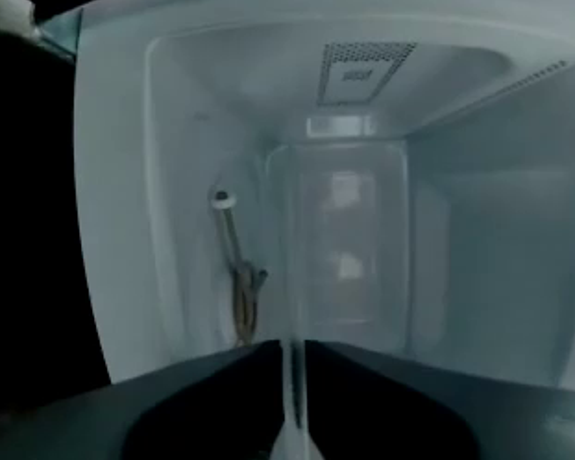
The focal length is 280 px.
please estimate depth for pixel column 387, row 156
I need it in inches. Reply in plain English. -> Looks like 12.9in.
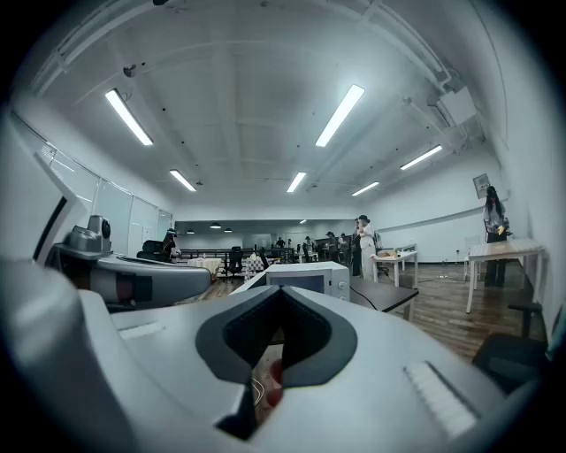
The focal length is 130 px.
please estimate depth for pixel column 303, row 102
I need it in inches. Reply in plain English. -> Looks like 83.0in.
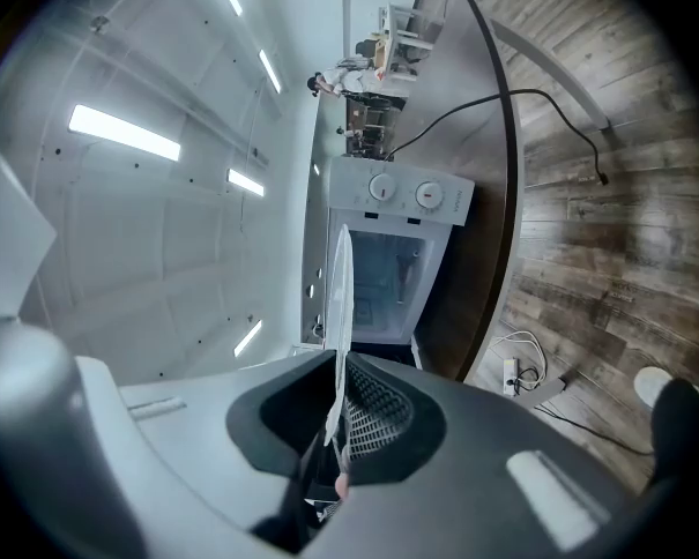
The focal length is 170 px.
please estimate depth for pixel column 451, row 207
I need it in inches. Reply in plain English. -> Looks like 10.1in.
